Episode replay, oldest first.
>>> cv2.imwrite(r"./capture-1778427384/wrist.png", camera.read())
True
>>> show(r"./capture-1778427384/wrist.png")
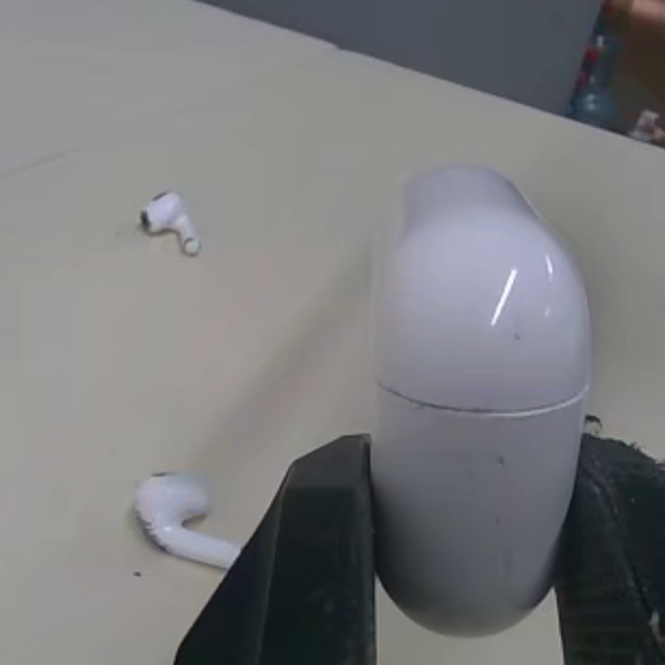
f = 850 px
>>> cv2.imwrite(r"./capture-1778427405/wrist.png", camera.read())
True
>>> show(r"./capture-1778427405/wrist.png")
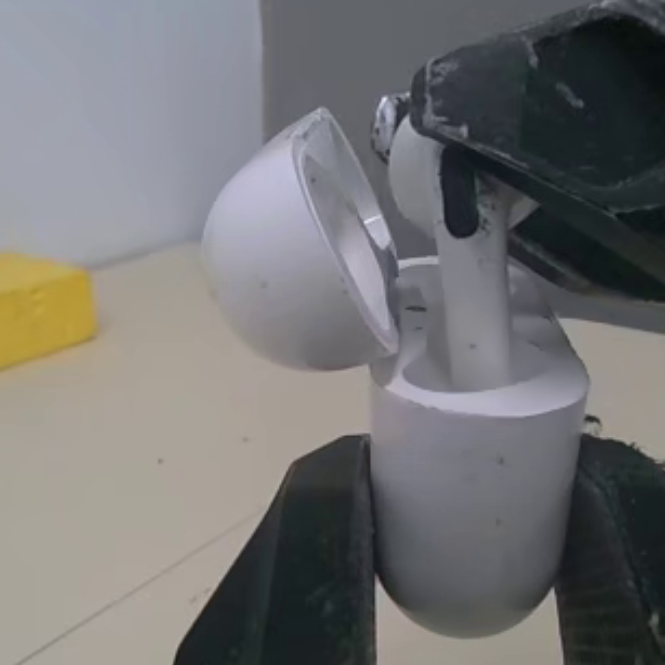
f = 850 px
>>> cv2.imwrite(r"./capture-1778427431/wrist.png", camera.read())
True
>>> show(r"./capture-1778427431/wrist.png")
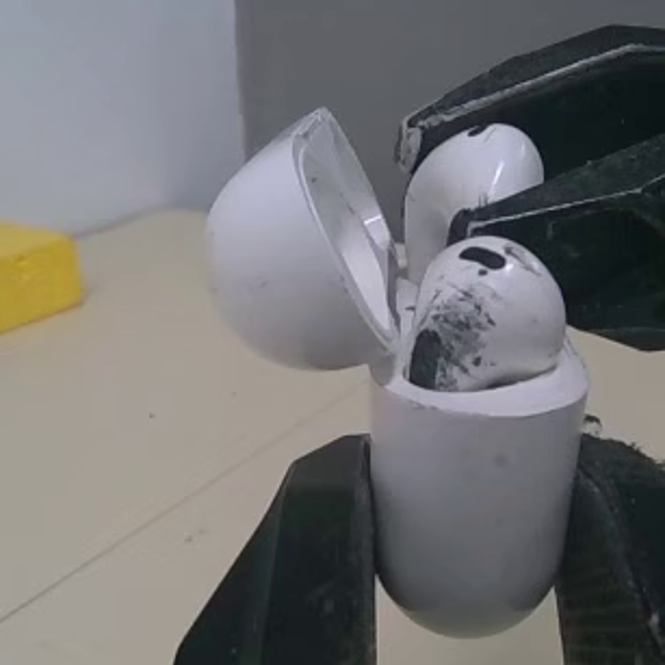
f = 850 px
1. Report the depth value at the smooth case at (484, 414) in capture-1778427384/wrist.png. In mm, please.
Around 71 mm
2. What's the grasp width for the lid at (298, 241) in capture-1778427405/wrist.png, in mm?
Around 18 mm
